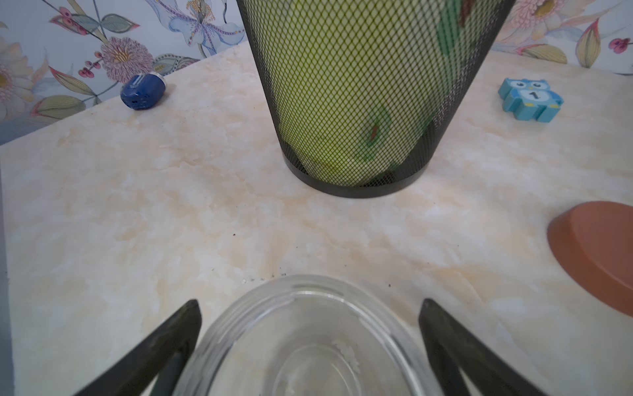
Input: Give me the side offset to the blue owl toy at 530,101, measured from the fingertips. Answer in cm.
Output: right 27.2
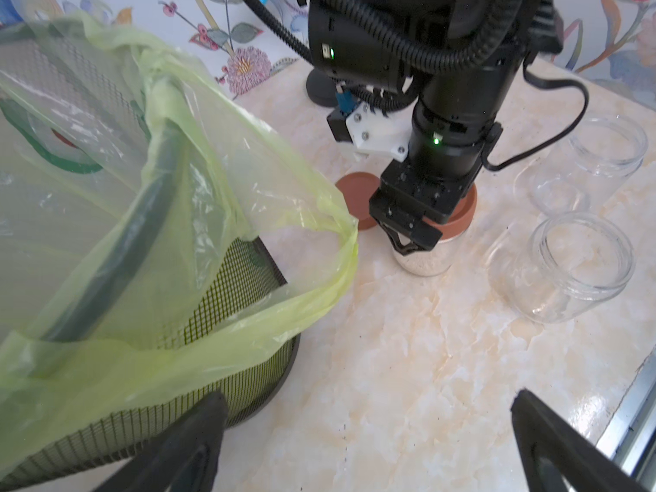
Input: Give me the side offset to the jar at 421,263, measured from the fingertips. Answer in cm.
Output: right 6.1
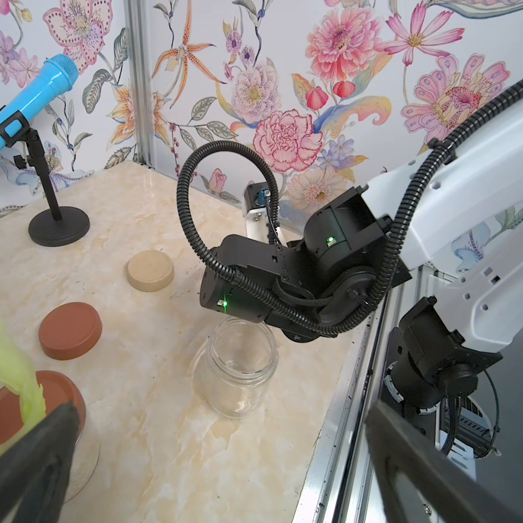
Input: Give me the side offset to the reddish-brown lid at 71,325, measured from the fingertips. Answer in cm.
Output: left 22.0
